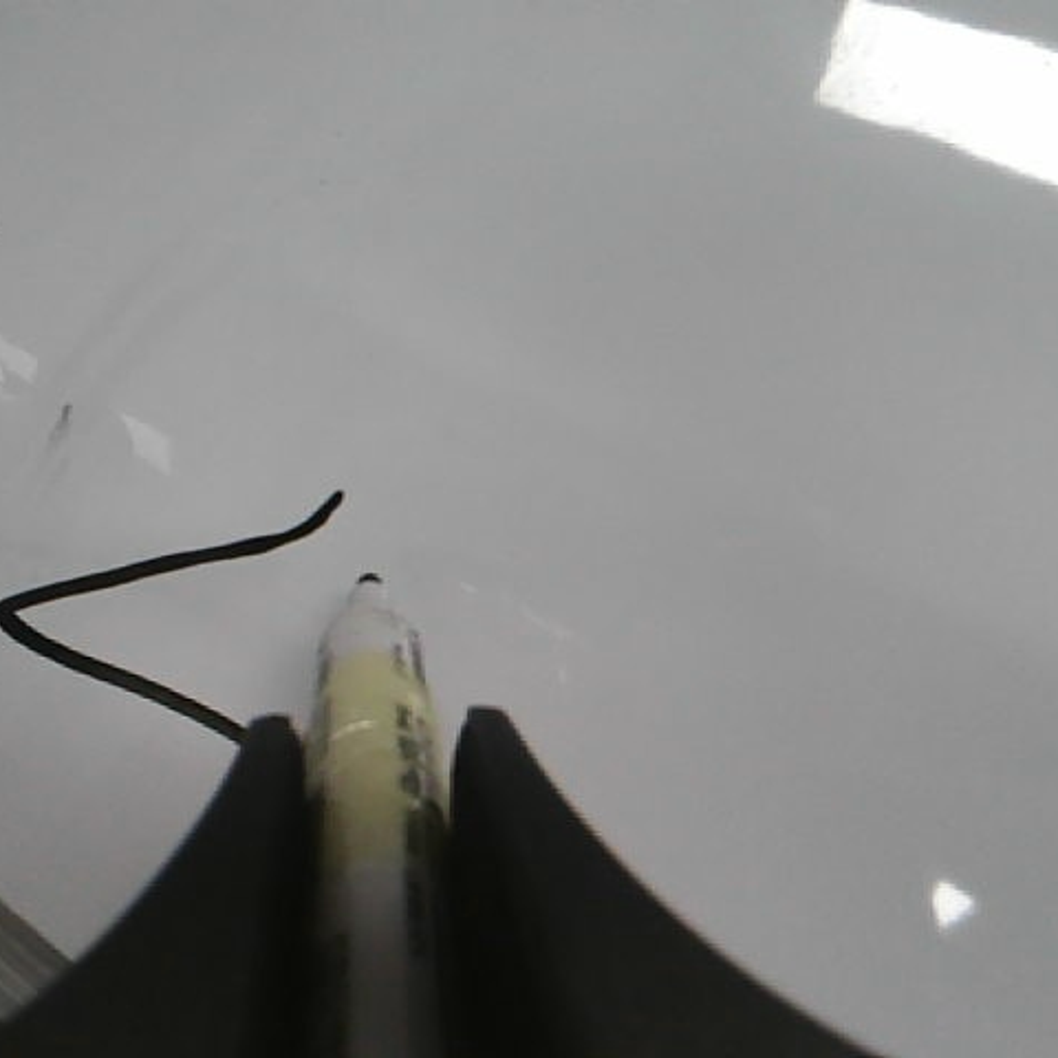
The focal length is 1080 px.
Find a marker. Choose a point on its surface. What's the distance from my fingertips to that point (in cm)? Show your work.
Where the fingertips would meet: at (387, 799), depth: about 11.7 cm
Marker: at (373, 752), depth: about 10.6 cm
Ahead = object depth - fingertip depth = 10.6 - 11.7 = -1.1 cm
Right of the fingertips: about -0.1 cm
Down from the fingertips: about -0.8 cm
Total distance = sqrt(ahead^2 + right^2 + down^2) = sqrt((-1.1)^2 + (-0.1)^2 + (-0.8)^2) = 1.4 cm
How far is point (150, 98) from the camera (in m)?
0.23
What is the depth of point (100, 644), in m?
0.22
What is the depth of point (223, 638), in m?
0.21
